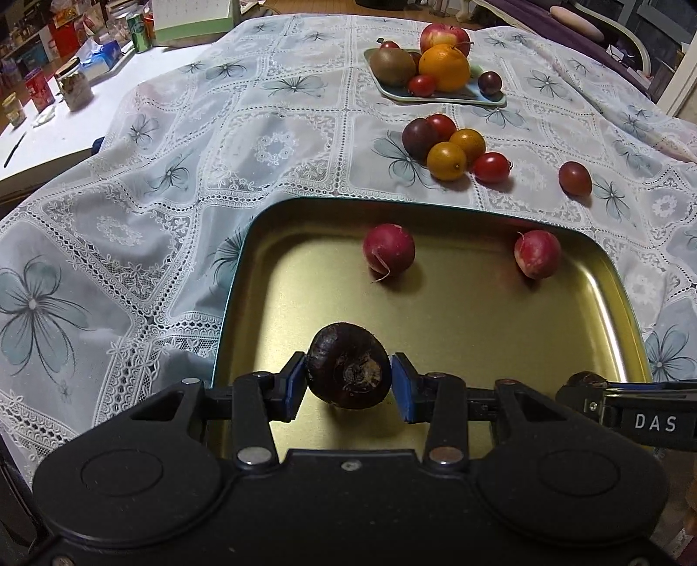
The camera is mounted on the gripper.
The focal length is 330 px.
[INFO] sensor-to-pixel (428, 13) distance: 176 centimetres
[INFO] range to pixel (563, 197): 29 centimetres
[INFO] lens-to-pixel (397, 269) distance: 22 centimetres
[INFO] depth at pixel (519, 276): 24 centimetres
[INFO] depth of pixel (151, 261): 22 centimetres
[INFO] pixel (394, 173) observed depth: 27 centimetres
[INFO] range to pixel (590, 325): 23 centimetres
